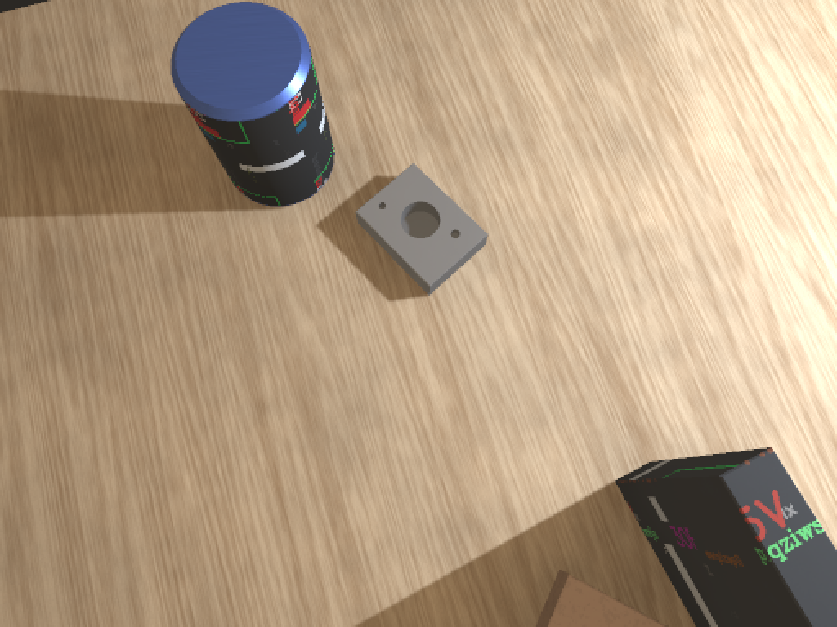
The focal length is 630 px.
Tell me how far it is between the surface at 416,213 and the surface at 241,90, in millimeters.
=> 140mm
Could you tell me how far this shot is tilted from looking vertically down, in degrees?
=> 16 degrees
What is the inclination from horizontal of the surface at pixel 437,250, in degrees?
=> 0 degrees
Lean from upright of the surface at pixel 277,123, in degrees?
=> 0 degrees
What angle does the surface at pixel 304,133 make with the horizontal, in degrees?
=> 90 degrees
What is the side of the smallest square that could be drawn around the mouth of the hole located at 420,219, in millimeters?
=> 26mm
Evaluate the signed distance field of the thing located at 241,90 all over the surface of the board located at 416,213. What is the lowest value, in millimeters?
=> 35mm
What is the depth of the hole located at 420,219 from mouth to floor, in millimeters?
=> 15mm
